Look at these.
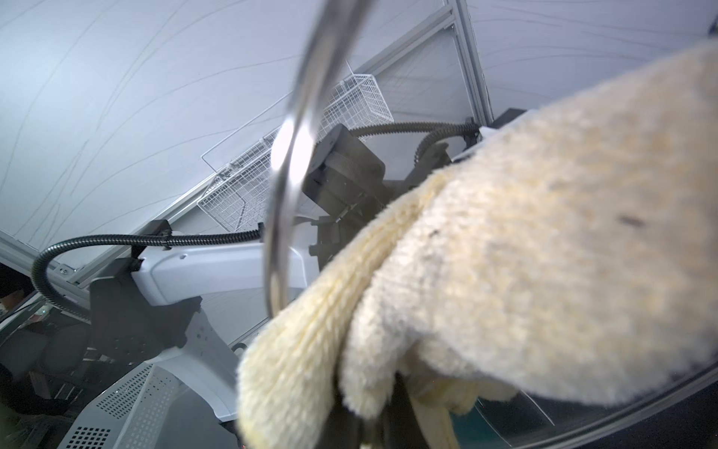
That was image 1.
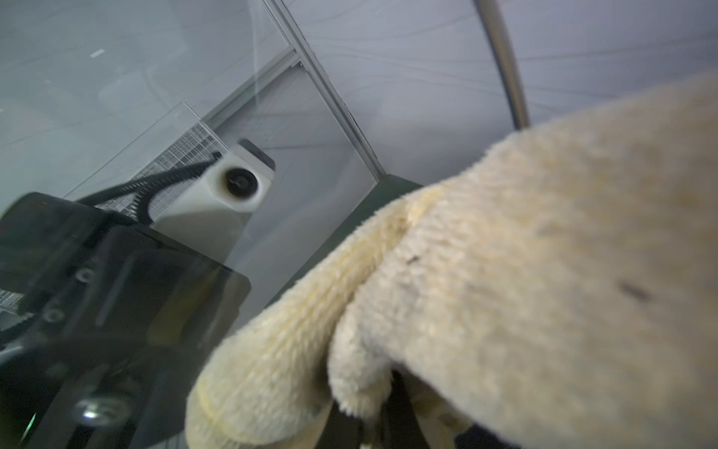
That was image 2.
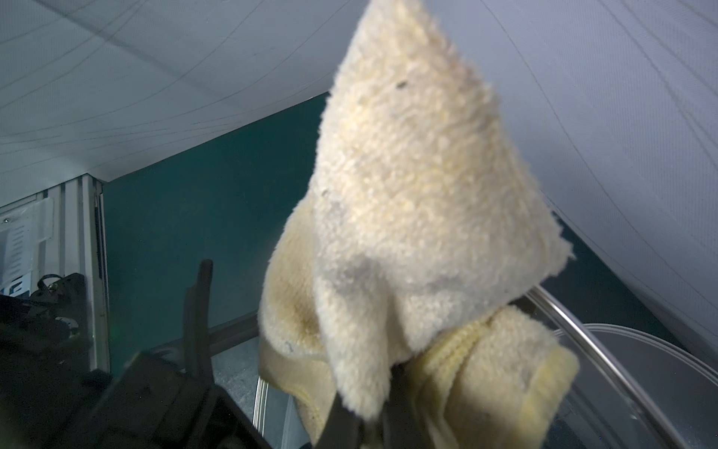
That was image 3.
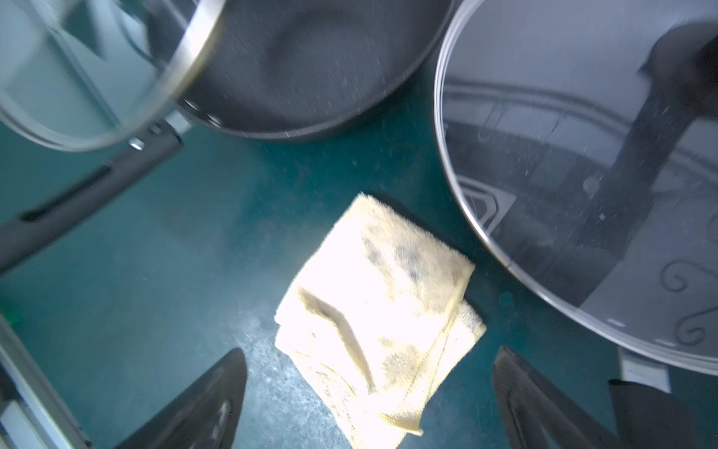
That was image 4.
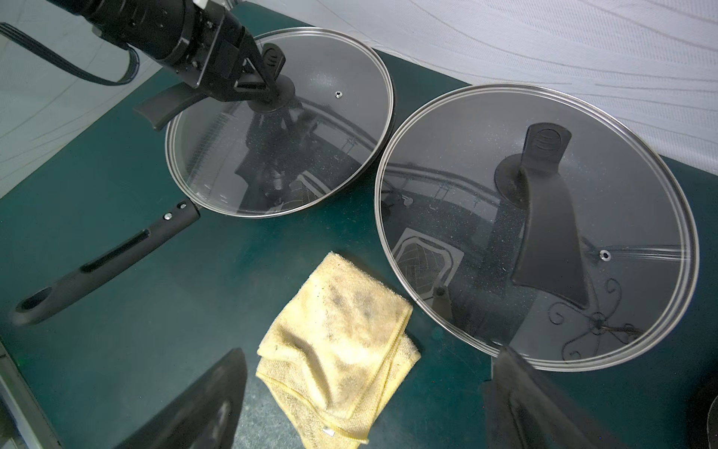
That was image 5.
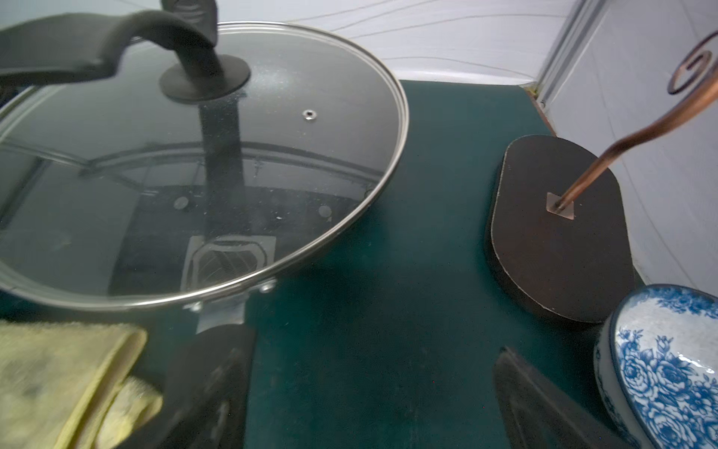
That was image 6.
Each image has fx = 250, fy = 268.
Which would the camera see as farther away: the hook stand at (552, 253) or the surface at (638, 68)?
the surface at (638, 68)
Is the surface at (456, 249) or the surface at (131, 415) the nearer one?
the surface at (131, 415)
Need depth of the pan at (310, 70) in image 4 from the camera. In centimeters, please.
about 30 centimeters
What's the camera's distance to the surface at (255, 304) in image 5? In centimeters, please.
about 34 centimeters
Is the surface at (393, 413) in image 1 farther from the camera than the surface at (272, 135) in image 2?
no
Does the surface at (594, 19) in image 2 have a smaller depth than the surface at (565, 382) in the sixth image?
no
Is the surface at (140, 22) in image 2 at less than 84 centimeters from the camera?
yes
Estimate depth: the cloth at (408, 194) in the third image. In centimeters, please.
about 6 centimeters
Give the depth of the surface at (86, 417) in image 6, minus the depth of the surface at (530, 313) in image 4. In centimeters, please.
-7 centimeters
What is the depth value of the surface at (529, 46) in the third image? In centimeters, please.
about 38 centimeters
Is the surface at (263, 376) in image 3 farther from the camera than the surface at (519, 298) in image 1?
yes
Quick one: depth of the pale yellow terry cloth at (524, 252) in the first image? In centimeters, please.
about 5 centimeters
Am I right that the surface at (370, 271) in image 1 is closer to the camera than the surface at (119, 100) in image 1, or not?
yes
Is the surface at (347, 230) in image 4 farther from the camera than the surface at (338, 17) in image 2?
no
